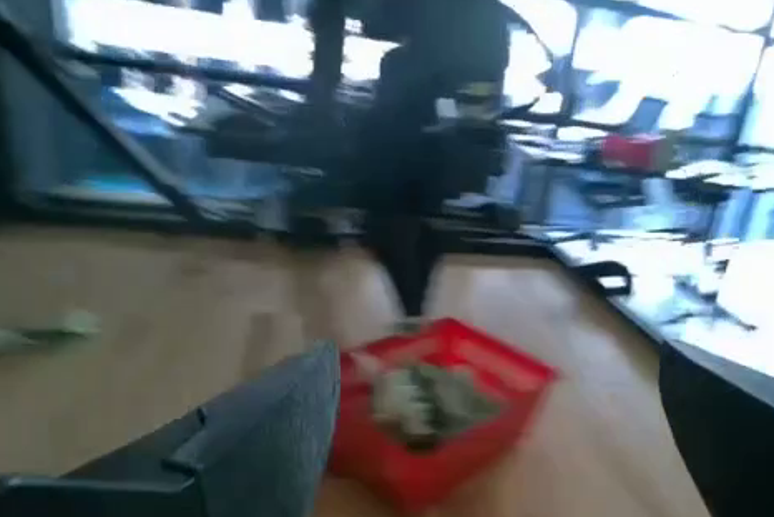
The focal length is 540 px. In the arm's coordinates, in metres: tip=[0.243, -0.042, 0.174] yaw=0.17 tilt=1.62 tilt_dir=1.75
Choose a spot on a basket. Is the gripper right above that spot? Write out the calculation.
Basket: pixel (439, 403)
Spot straight below the gripper: below the picture
Gap right in the picture ≈ 0.001 m
Gap up in the picture ≈ 0.210 m
Picture right, in the arm's axes = (cos(yaw), sin(yaw)) = (cos(0.17), sin(0.17)) = (0.986, 0.169)
Picture up, in the arm's axes = (-sin(yaw), cos(yaw)) = (-0.169, 0.986)
Move = gap right × picture right + gap up × picture up = 0.001 × (0.986, 0.169) + 0.210 × (-0.169, 0.986) = (-0.035, 0.207) m
Goal = tip + move = (0.243, -0.042) + (-0.035, 0.207) = (0.208, 0.165) m
Distance to move = √((-0.035)² + 0.207²) = 0.210 m
Lined up (within 0.02 m)? 0.210 ≥ 0.02, so no
